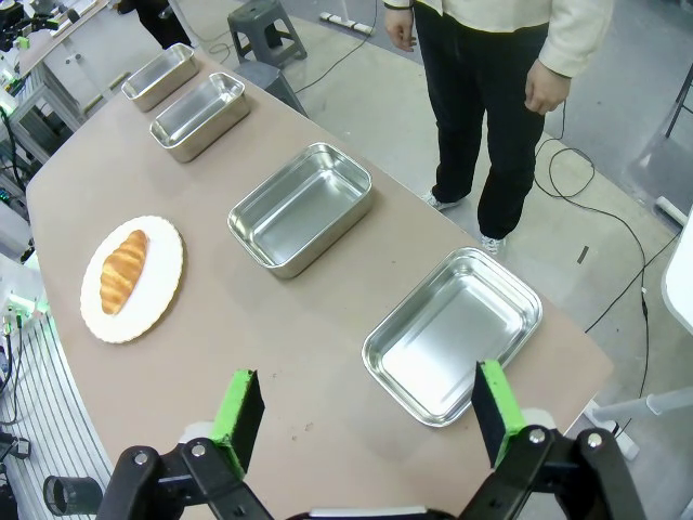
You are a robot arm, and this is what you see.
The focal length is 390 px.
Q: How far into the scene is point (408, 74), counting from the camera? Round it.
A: Roughly 1.93 meters.
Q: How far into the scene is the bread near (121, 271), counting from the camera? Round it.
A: Roughly 0.54 meters.
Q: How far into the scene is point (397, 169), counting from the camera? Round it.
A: Roughly 1.69 meters.
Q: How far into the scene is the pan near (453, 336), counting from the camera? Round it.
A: Roughly 0.45 meters.
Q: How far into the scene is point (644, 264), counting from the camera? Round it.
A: Roughly 1.27 meters.
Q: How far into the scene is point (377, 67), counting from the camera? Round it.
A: Roughly 1.99 meters.
